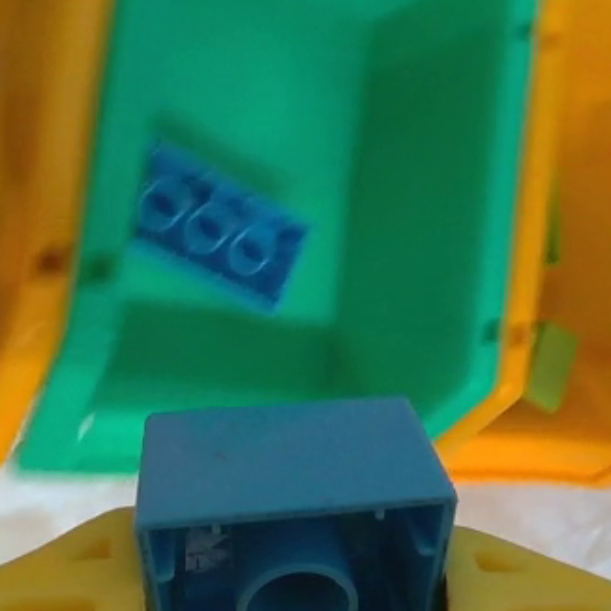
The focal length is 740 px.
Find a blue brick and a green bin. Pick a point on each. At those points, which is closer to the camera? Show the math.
Blue brick: pixel (291, 484), depth ~ 7.6 cm
Green bin: pixel (270, 25), depth ~ 26.0 cm
Comparison: 7.6 < 26.0
Closer: blue brick
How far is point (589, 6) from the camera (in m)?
0.243
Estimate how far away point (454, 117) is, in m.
0.229
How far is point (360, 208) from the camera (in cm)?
26.9
